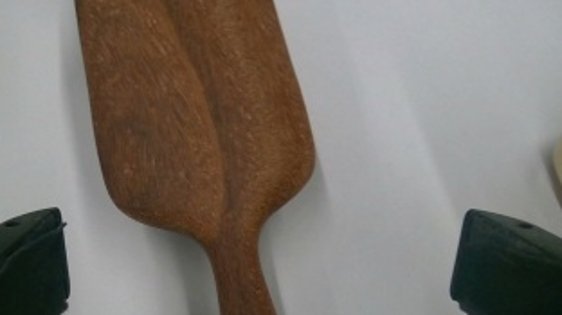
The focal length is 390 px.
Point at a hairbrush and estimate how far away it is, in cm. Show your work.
Location: (204, 121)
Opposite edges: (118, 205), (308, 177)
Apparent span = √((308 - 118)² + (205 - 177)²) = 192 px
Actual span ≈ 7.0 cm
Distance from the camera = focal length × actual span / apparent span = 390 × 7.0 / 192 = 14.2 cm
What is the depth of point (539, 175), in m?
0.182
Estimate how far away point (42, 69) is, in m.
0.199
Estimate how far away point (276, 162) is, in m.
0.142
